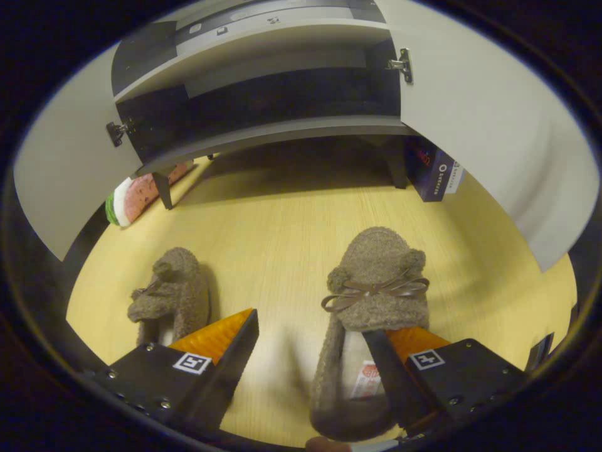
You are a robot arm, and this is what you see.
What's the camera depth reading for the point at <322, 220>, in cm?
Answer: Around 28.0 centimetres
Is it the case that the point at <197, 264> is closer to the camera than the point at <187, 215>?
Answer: Yes
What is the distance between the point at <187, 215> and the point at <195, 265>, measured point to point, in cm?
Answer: Around 18.9 centimetres
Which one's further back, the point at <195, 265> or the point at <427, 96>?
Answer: The point at <195, 265>
